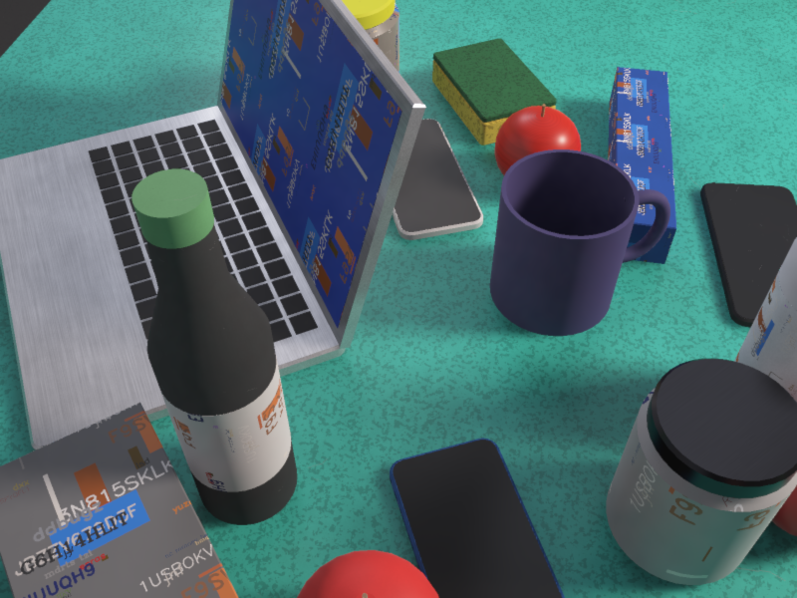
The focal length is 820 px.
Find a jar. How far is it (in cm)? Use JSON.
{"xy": [703, 470], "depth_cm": 38.3}
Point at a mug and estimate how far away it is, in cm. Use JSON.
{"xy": [561, 266], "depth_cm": 52.8}
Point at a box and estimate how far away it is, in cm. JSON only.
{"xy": [644, 147], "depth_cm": 66.1}
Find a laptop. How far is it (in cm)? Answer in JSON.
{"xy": [274, 195], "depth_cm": 63.8}
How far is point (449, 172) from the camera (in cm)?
68.7
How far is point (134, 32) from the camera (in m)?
0.851
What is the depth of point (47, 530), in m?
0.419
